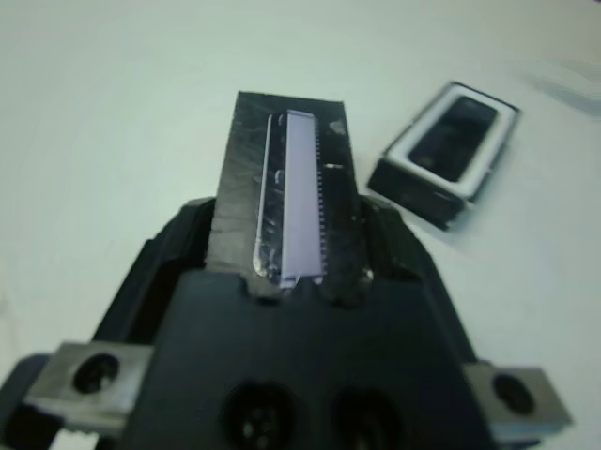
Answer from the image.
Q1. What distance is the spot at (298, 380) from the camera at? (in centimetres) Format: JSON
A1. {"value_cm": 4.2}

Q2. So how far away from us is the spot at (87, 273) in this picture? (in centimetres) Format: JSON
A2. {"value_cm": 13.0}

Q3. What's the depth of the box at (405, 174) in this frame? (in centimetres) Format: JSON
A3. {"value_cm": 15.7}

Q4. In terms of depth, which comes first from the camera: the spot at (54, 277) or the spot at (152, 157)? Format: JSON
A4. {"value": "spot at (54, 277)"}

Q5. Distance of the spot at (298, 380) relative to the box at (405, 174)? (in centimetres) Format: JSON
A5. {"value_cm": 14.3}

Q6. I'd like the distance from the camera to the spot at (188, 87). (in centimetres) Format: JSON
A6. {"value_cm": 21.2}

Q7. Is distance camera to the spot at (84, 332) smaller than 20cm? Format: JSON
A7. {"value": true}

